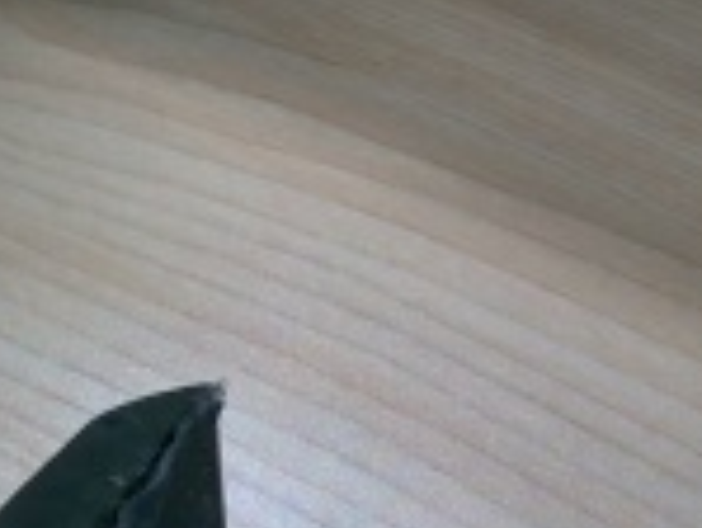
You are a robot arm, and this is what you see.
Q1. is the bench seen at (482, 332) further away than 0.3 m from cam
A1. Nope

Q2. What's the depth of the point at (16, 398) in this frame (metres)?
A2. 0.153

Q3. Give the depth of the point at (487, 190) relative to the camera. I need it in metres.
A3. 0.171

Q4. Quick sanity check: the point at (195, 195) more than 0.09 m out from the camera?
A4. Yep

Q5. Can you tell how far the point at (124, 44) is from the camera (metres)?
A5. 0.201

Q6. How far does the point at (388, 110) lie from the point of view of this shot (metres)?
A6. 0.185

